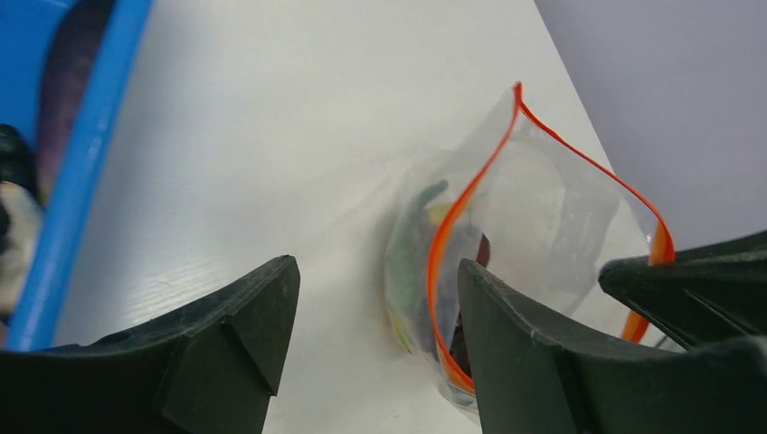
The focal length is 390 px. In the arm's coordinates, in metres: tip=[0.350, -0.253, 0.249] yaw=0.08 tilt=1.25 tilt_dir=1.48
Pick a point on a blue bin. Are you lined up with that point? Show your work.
Blue bin: at (68, 202)
Spot straight below the gripper: (267, 312)
Error right in the image: about -0.128 m
Error up in the image: about 0.040 m
Image right, in the arm's axes = (cos(yaw), sin(yaw)) = (cos(0.08), sin(0.08)) = (0.997, 0.080)
Image up, in the arm's axes = (-sin(yaw), cos(yaw)) = (-0.080, 0.997)
Move = error right * image right + error up * image up = -0.128 * (0.997, 0.080) + 0.040 * (-0.080, 0.997) = (-0.131, 0.030) m
Target = tip + move = (0.350, -0.253) + (-0.131, 0.030) = (0.219, -0.223) m
Distance to move = sqrt((-0.131)^2 + 0.030^2) = 0.134 m
Lined up (within 0.02 m)? 0.134 >= 0.02, so no
